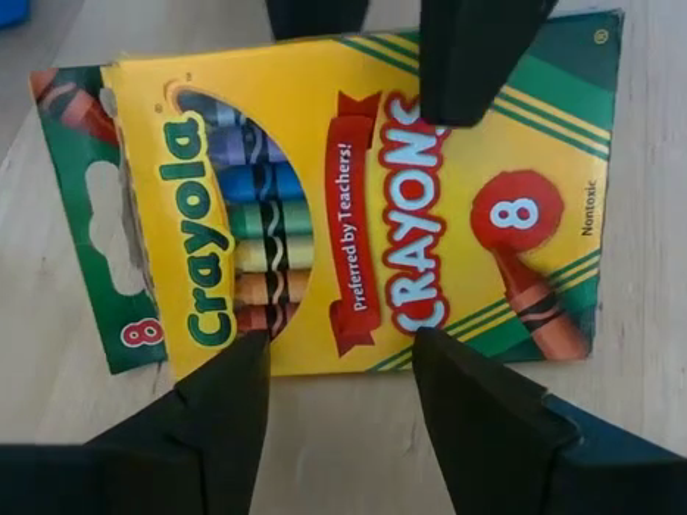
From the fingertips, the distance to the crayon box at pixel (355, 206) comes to 3.7 cm.
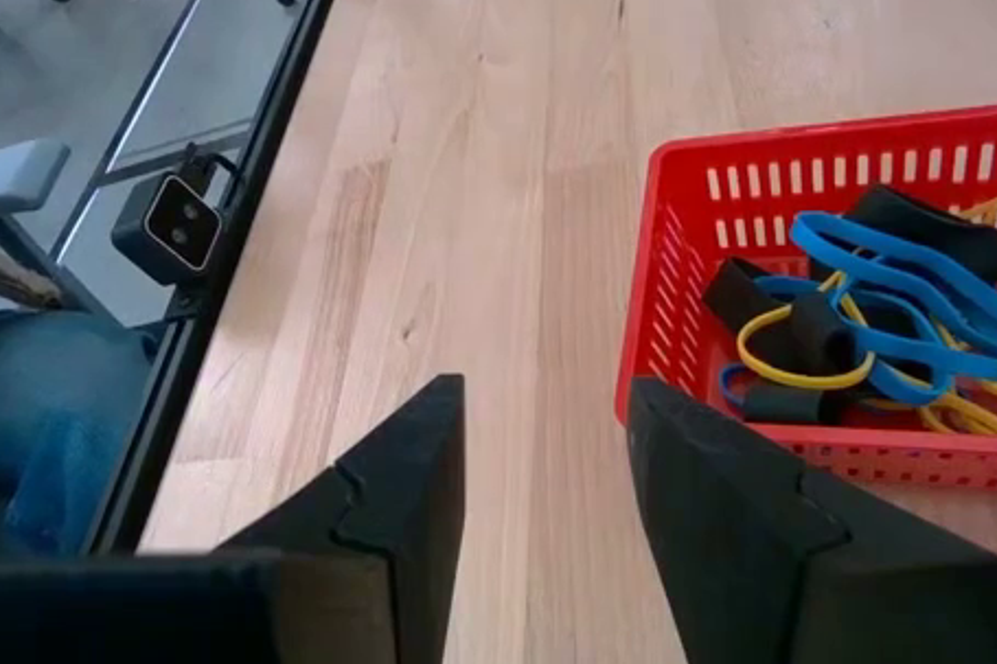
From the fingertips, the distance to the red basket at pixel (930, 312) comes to 16.6 cm.
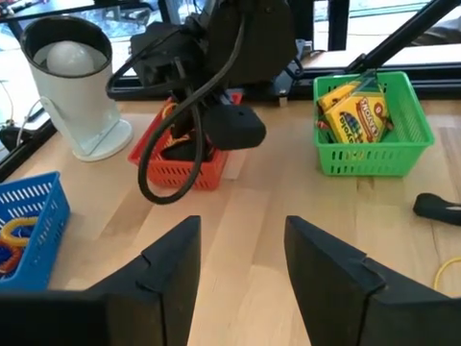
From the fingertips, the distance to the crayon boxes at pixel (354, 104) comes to 32.0 cm.
